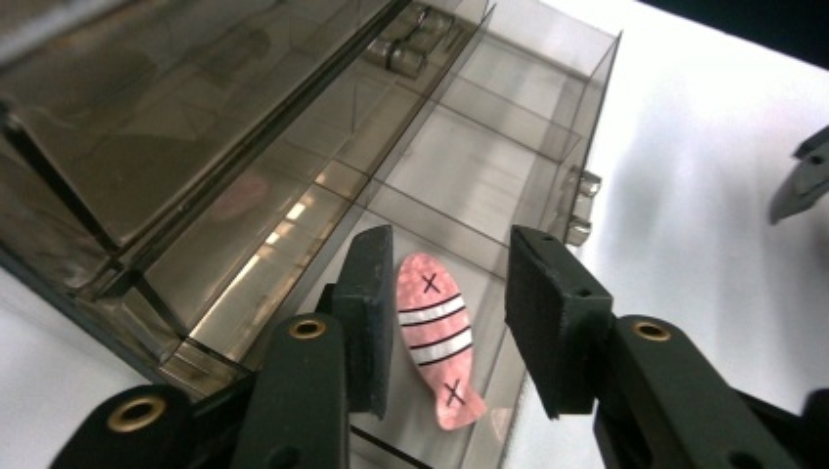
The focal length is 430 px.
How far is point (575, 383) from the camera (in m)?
0.066
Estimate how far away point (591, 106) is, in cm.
18.6
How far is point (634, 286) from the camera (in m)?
0.165
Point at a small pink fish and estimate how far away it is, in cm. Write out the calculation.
Location: (433, 317)
Edge pixels: (411, 254), (468, 423)
Apparent size = √((468 - 411)² + (423 - 254)²) = 178 px
Actual size ≈ 5.5 cm
Distance = focal length · actual size / apparent size = 430 · 5.5 / 178 = 13.3 cm
